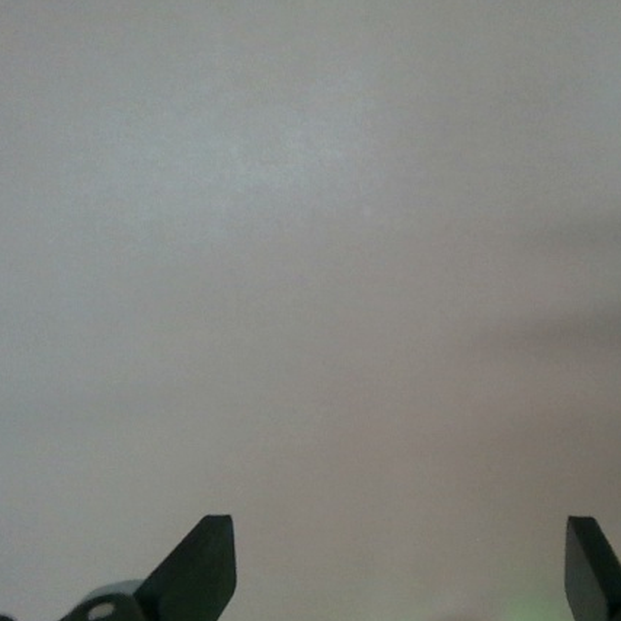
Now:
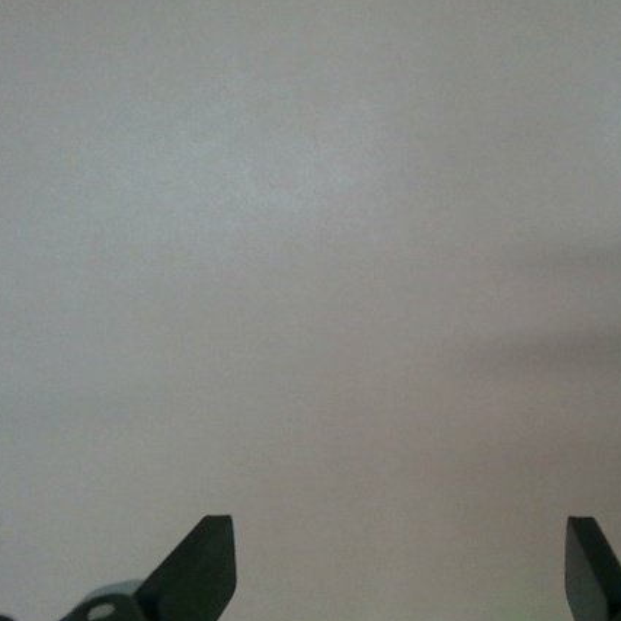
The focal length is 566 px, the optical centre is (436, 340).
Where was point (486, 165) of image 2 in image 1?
[479, 133]
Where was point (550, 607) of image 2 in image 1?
[556, 580]
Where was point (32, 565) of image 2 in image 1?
[43, 549]
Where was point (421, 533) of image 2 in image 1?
[424, 509]
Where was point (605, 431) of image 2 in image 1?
[608, 403]
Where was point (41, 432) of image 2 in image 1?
[43, 419]
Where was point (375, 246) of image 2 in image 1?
[369, 221]
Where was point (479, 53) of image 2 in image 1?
[468, 16]
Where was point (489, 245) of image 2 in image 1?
[484, 216]
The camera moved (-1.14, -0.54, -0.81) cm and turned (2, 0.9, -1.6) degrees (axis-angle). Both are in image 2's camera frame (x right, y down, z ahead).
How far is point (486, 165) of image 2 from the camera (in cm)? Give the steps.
Same point in image 1: (479, 133)
Lens distortion: small
Without the rotation = (479, 133) rotated by (-2, -0.9, 1.6) degrees = (475, 156)
Parallax in x = 475 - 486 = -11 px
Pixels from centre = 475 - 436 = 39 px
Depth = (focal length * move right - pixels from centre * move ahead) / parallax = (566 * (-1.14) - 39 * (-0.81)) / (-11) = (-645.24 - (-31.59)) / (-11) = -613.65 / (-11) = 55.8 cm
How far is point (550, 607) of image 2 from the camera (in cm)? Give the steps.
Same point in image 1: (556, 580)
Lens distortion: small
Without the rotation = (556, 580) rotated by (-2, -0.9, 1.6) degrees = (541, 606)
Parallax in x = 541 - 550 = -9 px, too small to triangulate
Estimated depth: about 67.1 cm
